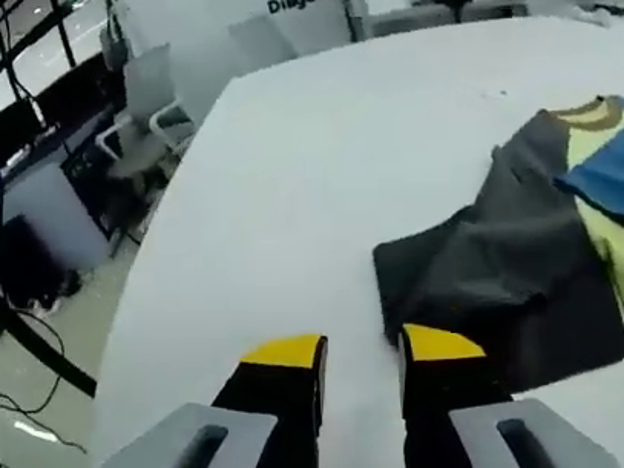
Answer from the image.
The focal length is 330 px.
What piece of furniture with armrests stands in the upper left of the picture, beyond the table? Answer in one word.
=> Chair
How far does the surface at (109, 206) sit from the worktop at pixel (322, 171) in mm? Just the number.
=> 1746
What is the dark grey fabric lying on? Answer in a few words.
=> On the white table
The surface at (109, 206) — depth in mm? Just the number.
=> 1620
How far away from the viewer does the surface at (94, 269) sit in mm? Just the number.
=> 1658
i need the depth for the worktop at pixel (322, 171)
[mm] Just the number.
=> 345
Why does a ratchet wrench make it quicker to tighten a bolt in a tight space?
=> It turns the bolt in one direction and swings back freely, so you don't have to lift it off and reposition it after each stroke.
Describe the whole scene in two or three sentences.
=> A gripper with two black fingers and yellow tips reaches over a large white table. Dark grey, yellow and blue fabric, which looks like clothing, lies on the right side of the table. Behind it is a cluttered room with a chair, and cables lie on the floor at the left.
